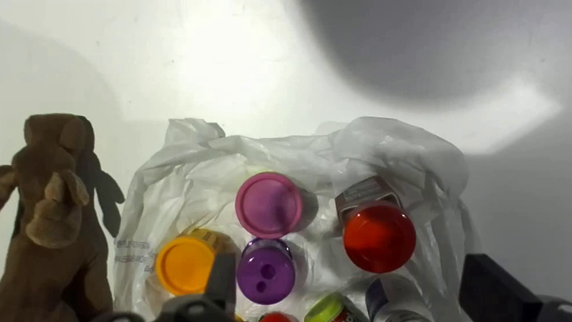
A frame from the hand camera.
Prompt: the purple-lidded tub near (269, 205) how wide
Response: 0.051 m.

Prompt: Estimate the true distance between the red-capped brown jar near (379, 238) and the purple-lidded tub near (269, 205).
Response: 0.094 m.

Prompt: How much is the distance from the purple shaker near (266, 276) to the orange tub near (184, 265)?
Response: 0.067 m.

